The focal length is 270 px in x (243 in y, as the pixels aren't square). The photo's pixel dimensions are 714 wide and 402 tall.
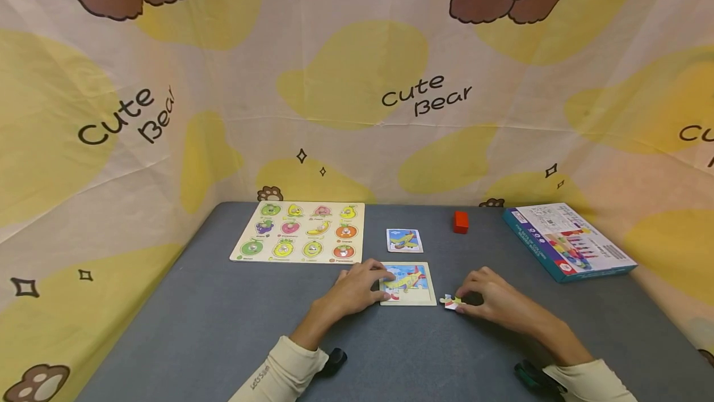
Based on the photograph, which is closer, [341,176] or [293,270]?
[293,270]

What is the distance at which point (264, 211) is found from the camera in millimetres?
748

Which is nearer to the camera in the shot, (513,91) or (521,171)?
(513,91)

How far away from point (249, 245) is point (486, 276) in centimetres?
52.2

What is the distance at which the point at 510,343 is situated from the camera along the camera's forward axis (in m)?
0.467

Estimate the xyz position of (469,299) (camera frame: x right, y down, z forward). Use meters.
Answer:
(0.226, 0.219, 0.532)

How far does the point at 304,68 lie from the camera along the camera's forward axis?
1.766ft

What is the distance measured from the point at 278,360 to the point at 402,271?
1.003 ft

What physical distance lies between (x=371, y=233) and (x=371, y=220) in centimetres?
6.2

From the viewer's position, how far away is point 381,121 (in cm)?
59.9

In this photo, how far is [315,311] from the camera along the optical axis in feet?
1.403

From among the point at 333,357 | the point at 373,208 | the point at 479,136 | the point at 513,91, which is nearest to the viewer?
the point at 333,357

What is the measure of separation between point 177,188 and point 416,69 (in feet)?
1.785

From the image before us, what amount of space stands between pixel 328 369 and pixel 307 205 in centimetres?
46.1

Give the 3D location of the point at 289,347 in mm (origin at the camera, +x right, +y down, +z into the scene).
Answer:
(-96, 232, 386)

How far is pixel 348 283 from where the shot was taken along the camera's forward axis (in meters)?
0.467

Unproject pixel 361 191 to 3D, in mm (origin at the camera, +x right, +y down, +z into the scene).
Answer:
(12, -30, 750)

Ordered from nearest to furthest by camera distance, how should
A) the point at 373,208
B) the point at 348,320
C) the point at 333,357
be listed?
the point at 333,357, the point at 348,320, the point at 373,208

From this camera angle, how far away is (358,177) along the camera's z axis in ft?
2.356

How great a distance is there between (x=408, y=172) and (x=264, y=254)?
16.60 inches

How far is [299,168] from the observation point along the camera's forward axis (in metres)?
0.713

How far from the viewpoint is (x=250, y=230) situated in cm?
68.9
